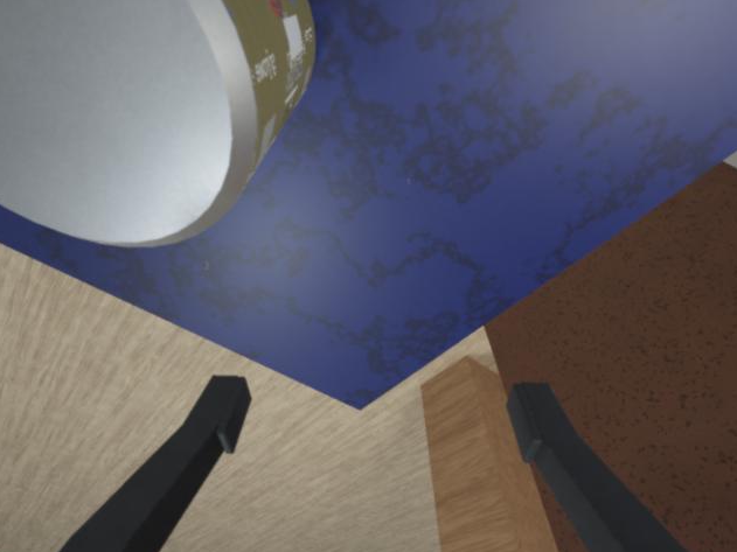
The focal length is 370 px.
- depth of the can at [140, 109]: 7.1 cm.
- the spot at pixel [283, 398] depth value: 160.1 cm.
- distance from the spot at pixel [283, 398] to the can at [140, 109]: 166.2 cm.
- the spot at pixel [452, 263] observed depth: 22.9 cm.
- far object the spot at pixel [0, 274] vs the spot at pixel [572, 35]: The spot at pixel [0, 274].
